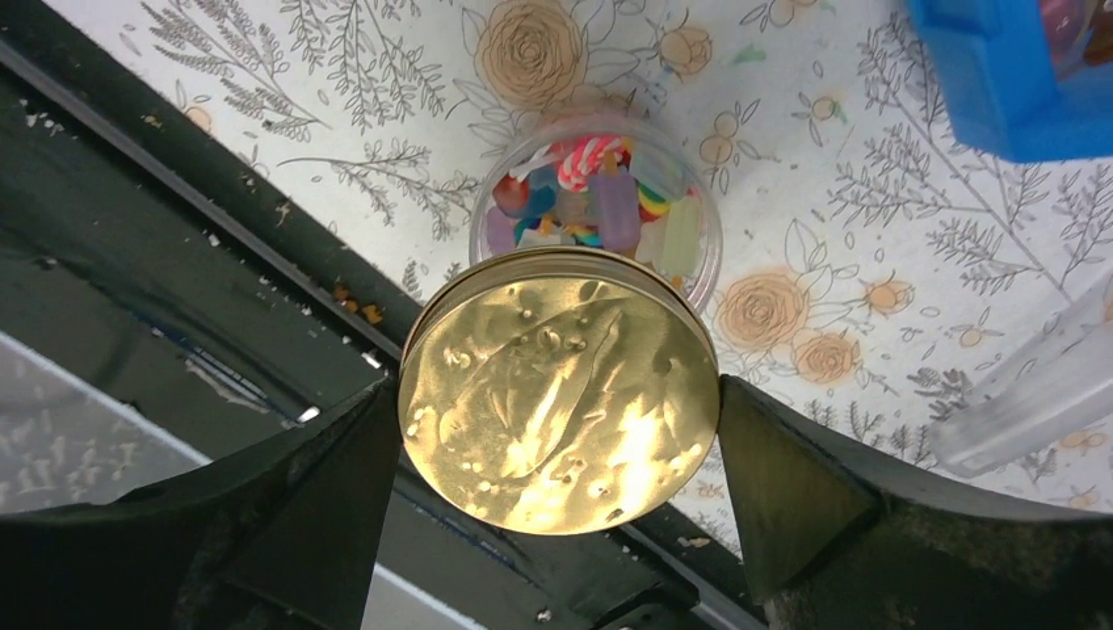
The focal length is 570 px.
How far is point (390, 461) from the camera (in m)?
0.137
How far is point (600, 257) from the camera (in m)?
0.134
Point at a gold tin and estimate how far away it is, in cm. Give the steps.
Pixel: (558, 397)
Endpoints: (400, 390), (718, 390)
Size in the image = 718 - 400 = 318 px
Physical size ≈ 7.7 cm
Depth = focal length · physical size / size in the image = 570 · 7.7 / 318 = 13.8 cm
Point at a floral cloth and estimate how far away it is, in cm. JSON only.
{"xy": [914, 281], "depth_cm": 24.7}
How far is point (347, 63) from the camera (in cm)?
21.6
